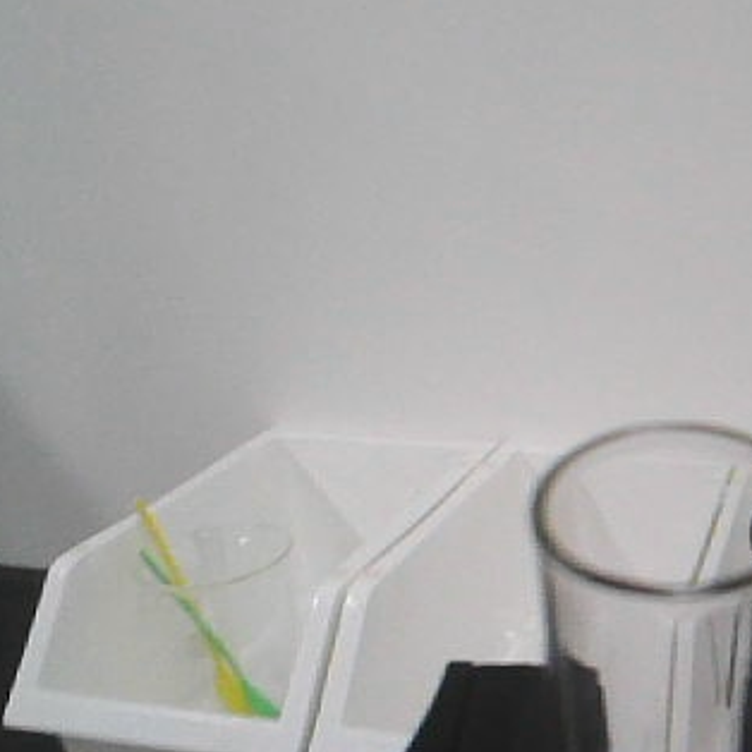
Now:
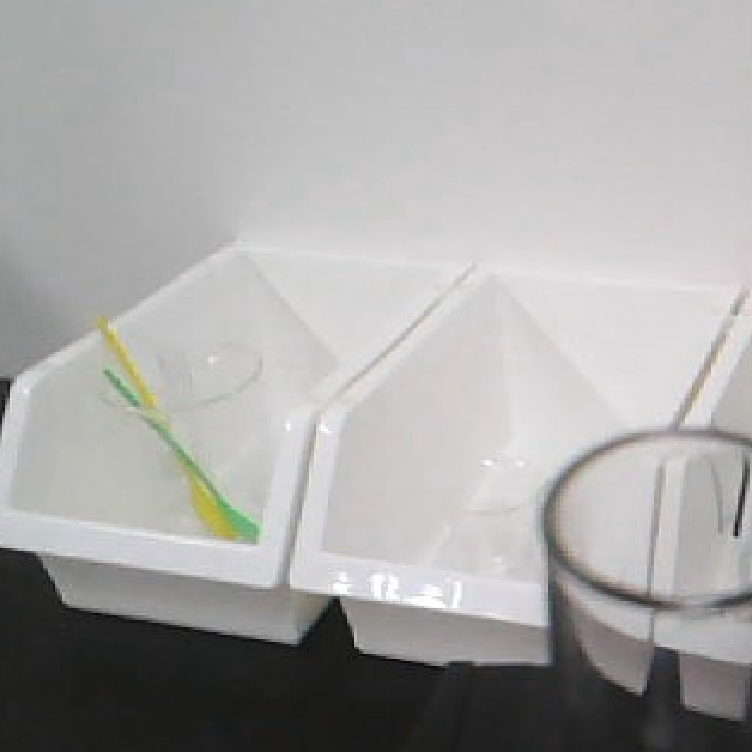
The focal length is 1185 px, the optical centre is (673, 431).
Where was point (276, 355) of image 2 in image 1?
[304, 536]
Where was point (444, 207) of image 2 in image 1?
[469, 390]
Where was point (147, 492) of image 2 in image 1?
[173, 672]
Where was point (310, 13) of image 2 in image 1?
[347, 216]
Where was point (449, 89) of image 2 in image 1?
[475, 281]
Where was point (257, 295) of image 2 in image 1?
[288, 479]
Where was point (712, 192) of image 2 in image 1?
[725, 370]
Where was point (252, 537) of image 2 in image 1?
[274, 714]
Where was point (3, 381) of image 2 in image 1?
[36, 570]
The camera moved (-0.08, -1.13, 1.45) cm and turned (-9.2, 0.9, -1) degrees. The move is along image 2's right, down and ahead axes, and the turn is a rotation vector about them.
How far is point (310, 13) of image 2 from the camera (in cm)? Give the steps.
Match in image 1: (347, 216)
Lens distortion: small
Corrected for the turn = (347, 216) rotated by (9.2, -0.9, 1) degrees = (318, 4)
Shift in y = 4 − 13 = -9 px, too small to triangulate
Estimated depth ≈ 63.7 cm
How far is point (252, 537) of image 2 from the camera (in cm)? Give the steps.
Match in image 1: (274, 714)
Lens distortion: small
Corrected for the turn = (274, 714) rotated by (9.2, -0.9, 1) degrees = (260, 513)
Shift in y = 513 − 537 = -24 px
Pixels from centre = 513 − 431 = 82 px
Depth = (focal length × move down − pixels from centre × move ahead) ÷ shift = (1185 × (-1.13) − 82 × 1.45) ÷ (-24) = (-1339.05 − 118.9) ÷ (-24) = -1457.95 ÷ (-24) = 60.7 cm
